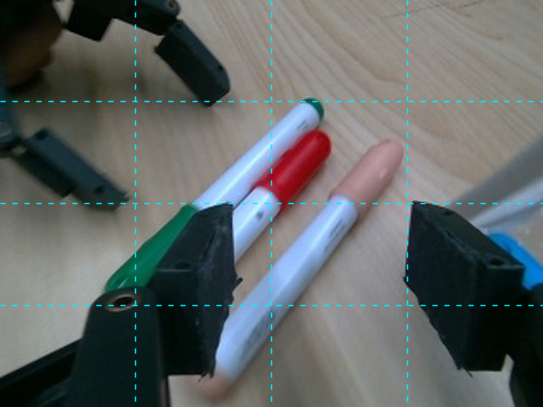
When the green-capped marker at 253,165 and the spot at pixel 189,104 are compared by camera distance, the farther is the spot at pixel 189,104.
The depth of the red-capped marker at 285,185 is 6.1 inches.
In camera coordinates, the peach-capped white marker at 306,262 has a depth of 5.3 inches.
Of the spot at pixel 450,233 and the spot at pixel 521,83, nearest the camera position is the spot at pixel 450,233.
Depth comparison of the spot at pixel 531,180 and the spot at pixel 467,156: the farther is the spot at pixel 467,156.
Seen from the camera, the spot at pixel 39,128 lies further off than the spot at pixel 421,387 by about 2.8 inches.
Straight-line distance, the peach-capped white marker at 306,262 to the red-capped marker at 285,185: 1.4 inches.
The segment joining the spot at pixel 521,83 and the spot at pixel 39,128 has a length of 11.0 inches.
